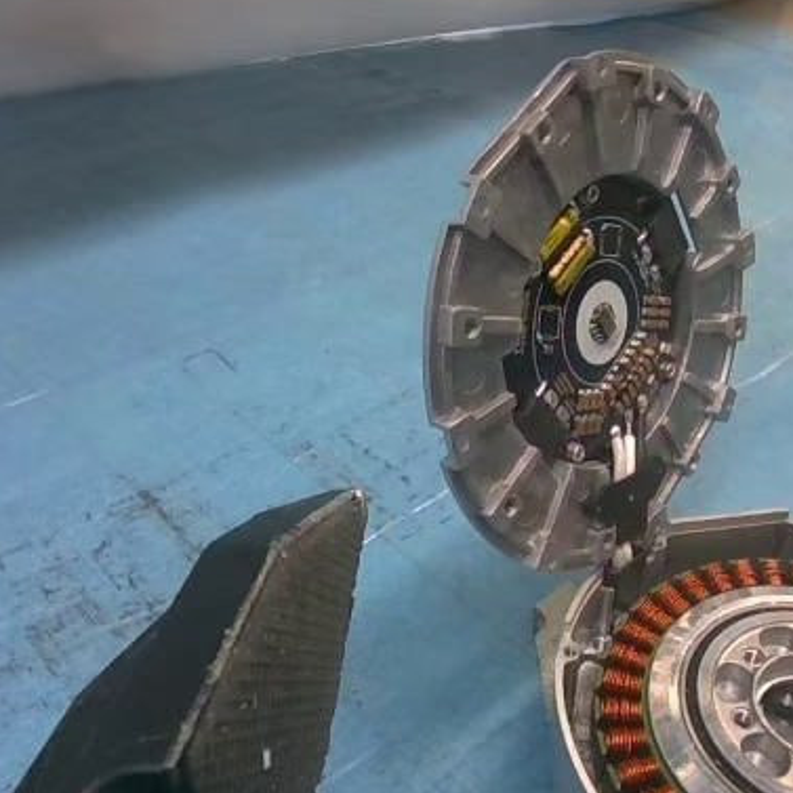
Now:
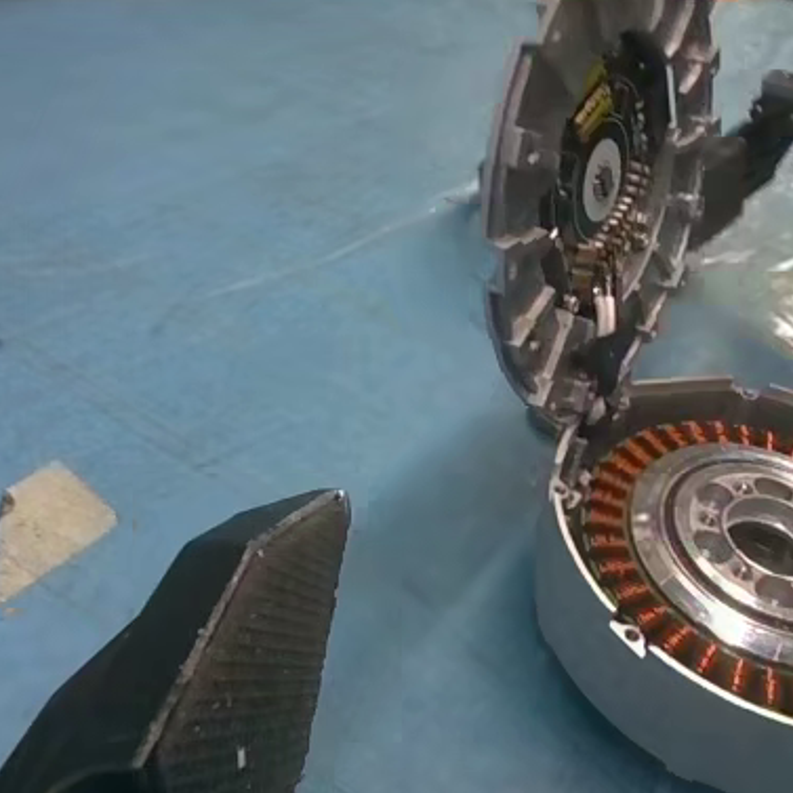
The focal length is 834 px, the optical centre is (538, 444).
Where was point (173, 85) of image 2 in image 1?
hidden
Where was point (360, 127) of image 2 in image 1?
hidden
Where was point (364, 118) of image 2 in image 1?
hidden
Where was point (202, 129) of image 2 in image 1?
hidden
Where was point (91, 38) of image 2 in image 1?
hidden
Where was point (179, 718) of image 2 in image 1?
on the gripper
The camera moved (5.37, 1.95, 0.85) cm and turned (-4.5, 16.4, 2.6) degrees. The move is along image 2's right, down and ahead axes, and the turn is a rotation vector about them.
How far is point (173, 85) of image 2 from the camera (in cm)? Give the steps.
In image 1: hidden, so can't triangulate
Depth by eye ~ 34.7 cm
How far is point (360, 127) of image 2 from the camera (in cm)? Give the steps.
In image 1: hidden, so can't triangulate
Depth by eye ~ 35.3 cm
